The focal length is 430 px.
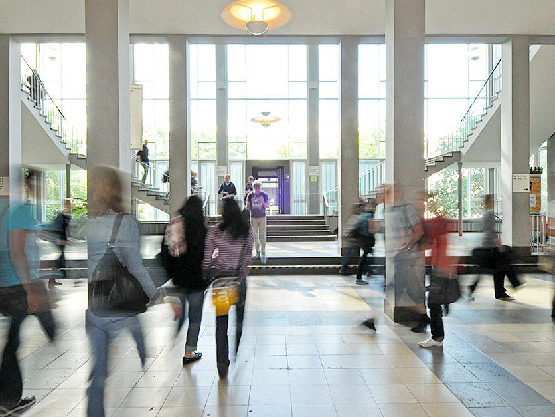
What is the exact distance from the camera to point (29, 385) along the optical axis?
343cm

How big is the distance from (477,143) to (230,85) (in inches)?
423

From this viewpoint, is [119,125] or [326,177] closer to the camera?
[119,125]

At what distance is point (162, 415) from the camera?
2929mm

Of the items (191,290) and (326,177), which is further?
(326,177)

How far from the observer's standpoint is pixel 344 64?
901 centimetres

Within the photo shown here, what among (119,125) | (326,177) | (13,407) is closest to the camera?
(13,407)

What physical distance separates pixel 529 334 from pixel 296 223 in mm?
8958

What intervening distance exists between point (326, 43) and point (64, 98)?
14.2 meters

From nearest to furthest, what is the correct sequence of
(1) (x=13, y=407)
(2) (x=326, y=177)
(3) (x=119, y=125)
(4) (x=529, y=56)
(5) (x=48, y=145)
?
(1) (x=13, y=407) → (3) (x=119, y=125) → (4) (x=529, y=56) → (5) (x=48, y=145) → (2) (x=326, y=177)

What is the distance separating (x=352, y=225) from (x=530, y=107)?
28.1ft

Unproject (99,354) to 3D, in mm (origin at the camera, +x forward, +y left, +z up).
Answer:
(2302, 965, -793)

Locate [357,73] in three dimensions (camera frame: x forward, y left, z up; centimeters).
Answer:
(907, -170, 288)

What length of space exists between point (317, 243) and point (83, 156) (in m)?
7.43

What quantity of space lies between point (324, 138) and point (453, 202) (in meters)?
6.12

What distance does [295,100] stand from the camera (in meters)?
18.7

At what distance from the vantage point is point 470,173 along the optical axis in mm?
18352

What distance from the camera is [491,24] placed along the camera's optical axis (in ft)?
26.4

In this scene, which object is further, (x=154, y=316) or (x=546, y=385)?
(x=154, y=316)

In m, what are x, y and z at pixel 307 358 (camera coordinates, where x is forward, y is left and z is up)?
(4.00, -0.28, -1.41)

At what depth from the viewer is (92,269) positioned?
2542 mm

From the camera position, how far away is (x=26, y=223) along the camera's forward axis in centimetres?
277

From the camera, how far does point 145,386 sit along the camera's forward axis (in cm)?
341
